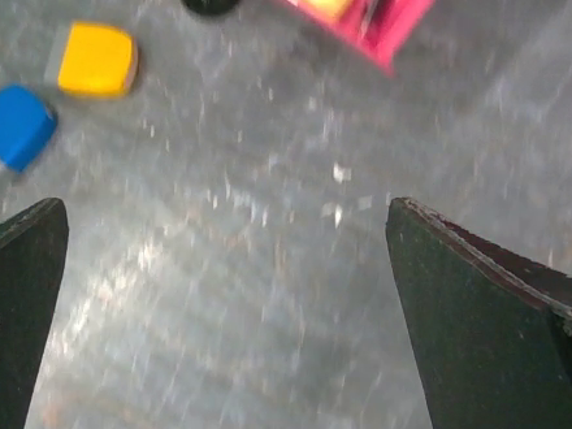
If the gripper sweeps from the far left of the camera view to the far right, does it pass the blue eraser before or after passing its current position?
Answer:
before
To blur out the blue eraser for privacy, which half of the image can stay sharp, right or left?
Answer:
right
